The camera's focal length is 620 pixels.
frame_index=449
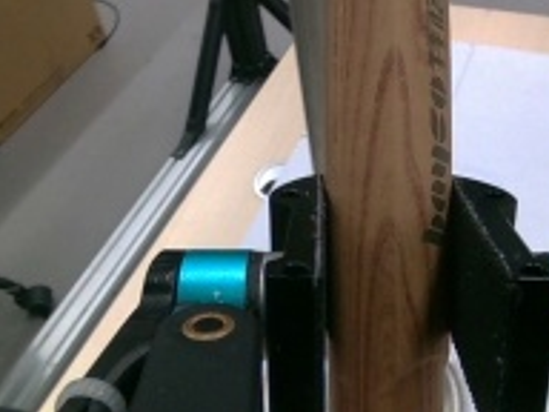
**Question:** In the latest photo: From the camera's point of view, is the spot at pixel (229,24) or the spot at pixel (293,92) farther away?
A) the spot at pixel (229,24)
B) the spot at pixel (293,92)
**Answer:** A)

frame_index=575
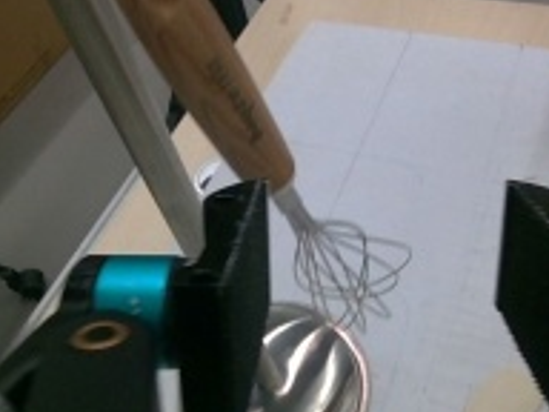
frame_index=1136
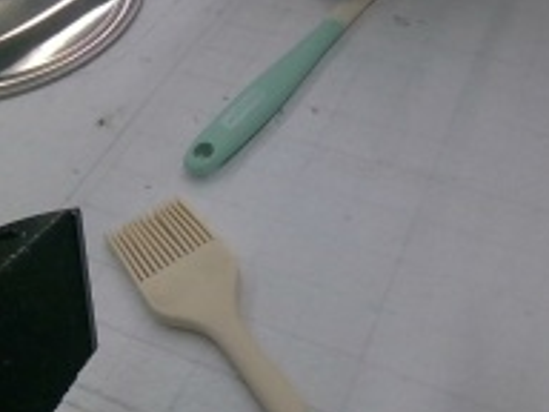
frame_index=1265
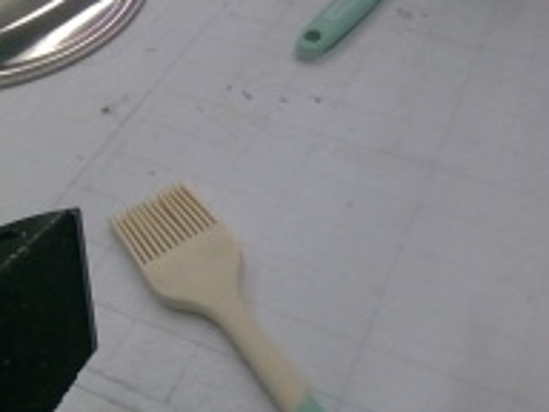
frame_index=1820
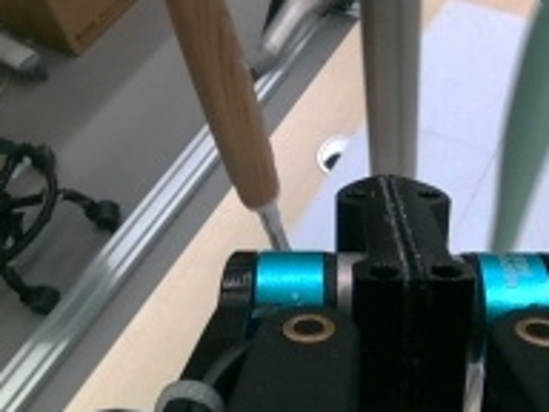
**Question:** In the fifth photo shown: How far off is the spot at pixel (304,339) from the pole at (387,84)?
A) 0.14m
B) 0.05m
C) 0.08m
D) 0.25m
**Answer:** A)

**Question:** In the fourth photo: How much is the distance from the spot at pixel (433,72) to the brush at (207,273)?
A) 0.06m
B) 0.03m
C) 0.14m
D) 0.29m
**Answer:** C)

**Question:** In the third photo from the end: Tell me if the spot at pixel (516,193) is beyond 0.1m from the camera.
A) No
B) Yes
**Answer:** B)

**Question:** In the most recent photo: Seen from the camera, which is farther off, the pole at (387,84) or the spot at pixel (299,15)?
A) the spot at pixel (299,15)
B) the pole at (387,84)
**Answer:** B)

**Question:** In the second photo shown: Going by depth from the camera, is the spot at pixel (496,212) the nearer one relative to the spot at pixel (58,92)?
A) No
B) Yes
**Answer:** B)

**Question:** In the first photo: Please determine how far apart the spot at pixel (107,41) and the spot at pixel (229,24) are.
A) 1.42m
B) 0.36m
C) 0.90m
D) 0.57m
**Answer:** D)

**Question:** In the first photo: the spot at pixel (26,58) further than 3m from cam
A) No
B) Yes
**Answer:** A)

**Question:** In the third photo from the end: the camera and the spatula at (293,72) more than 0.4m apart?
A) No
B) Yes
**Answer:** A)

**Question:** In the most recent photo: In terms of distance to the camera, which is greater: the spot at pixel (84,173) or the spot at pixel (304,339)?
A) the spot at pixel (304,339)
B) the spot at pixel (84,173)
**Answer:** B)

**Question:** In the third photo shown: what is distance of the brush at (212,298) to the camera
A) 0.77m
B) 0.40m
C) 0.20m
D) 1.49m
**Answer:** C)

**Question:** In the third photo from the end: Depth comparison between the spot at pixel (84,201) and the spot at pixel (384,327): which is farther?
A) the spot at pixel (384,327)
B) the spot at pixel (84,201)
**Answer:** B)

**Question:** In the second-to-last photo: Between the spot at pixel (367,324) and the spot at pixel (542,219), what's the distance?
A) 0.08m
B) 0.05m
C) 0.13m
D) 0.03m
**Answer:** A)

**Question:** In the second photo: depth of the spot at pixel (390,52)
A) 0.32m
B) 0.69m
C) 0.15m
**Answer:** B)

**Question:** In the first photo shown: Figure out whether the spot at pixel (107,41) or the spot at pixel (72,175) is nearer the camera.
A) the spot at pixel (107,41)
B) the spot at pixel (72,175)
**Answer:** B)

